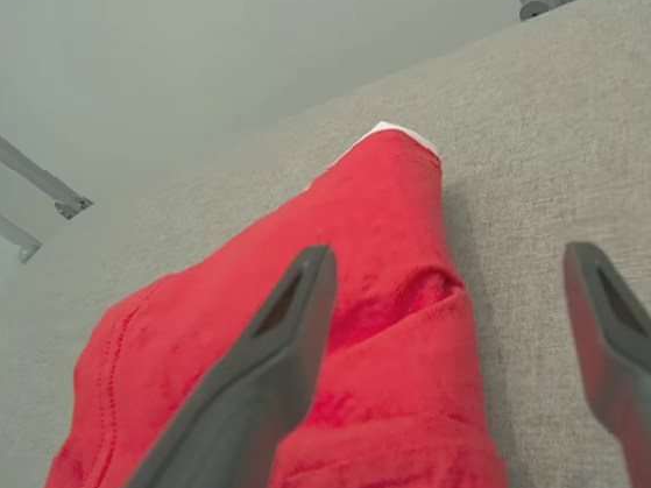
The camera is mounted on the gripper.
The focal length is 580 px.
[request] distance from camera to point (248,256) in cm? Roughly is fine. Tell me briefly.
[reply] Point (248,256) is at a depth of 23 cm.
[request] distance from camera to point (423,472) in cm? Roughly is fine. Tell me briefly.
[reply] Point (423,472) is at a depth of 14 cm.
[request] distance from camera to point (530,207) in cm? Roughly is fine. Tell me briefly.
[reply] Point (530,207) is at a depth of 23 cm.
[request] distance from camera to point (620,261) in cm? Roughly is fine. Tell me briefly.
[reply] Point (620,261) is at a depth of 18 cm.
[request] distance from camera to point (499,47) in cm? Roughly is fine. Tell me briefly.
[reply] Point (499,47) is at a depth of 34 cm.
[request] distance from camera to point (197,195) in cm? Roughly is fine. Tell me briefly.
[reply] Point (197,195) is at a depth of 47 cm.
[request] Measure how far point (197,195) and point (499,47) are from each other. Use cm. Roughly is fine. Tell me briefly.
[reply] The distance separating point (197,195) and point (499,47) is roughly 26 cm.
